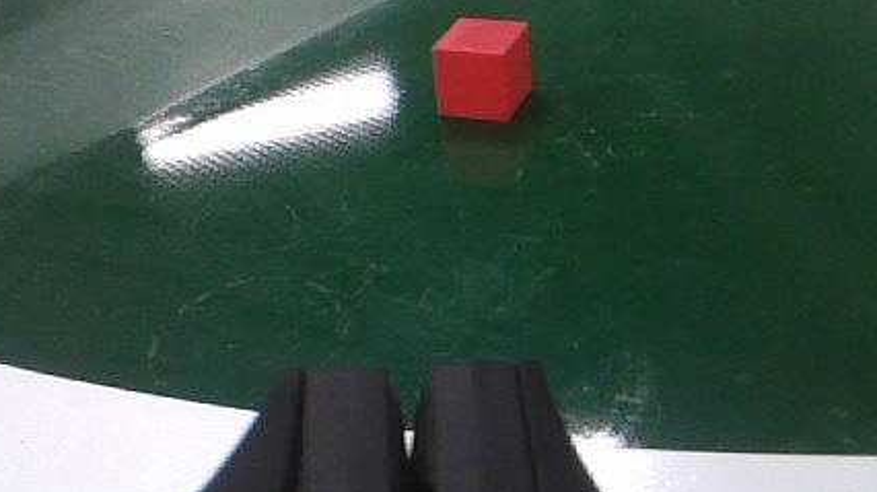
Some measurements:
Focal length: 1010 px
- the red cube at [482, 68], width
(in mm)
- Approximately 49 mm.
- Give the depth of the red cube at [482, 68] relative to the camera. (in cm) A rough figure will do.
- About 45 cm.
